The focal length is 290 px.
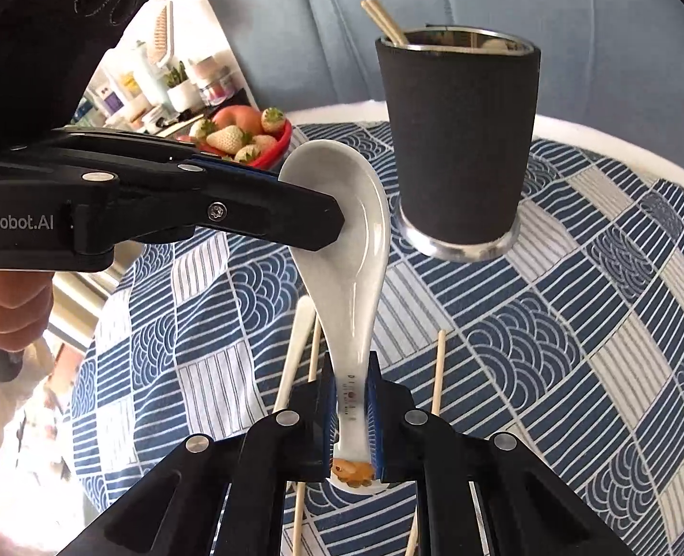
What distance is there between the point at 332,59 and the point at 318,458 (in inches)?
19.60

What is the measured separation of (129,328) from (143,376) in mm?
75

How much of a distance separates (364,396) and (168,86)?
64.9 cm

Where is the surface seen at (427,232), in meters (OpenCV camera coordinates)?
(0.068, -0.037, 0.228)

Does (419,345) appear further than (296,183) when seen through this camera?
Yes

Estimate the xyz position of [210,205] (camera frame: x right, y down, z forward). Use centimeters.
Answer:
(-3.3, -1.8, 6.7)

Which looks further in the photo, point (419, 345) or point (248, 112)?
point (248, 112)

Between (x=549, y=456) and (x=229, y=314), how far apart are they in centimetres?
27.3

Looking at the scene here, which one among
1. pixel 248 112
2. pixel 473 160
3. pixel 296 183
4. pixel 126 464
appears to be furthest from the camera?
pixel 248 112

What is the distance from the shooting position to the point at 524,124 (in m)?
0.134

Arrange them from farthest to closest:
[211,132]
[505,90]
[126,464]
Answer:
1. [211,132]
2. [126,464]
3. [505,90]

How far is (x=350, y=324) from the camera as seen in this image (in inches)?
3.79

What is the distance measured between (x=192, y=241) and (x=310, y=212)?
0.291 meters

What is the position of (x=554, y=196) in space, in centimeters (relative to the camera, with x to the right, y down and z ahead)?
(21.6, -8.6, 23.4)

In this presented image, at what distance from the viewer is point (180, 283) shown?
285 millimetres

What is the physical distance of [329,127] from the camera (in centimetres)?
38.9

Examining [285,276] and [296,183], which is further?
[285,276]

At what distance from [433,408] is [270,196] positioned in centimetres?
15.4

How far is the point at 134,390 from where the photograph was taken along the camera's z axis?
0.732ft

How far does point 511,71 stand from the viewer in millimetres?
104

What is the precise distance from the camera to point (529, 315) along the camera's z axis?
182mm

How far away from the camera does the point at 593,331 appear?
0.522 ft

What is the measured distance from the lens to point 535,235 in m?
0.218
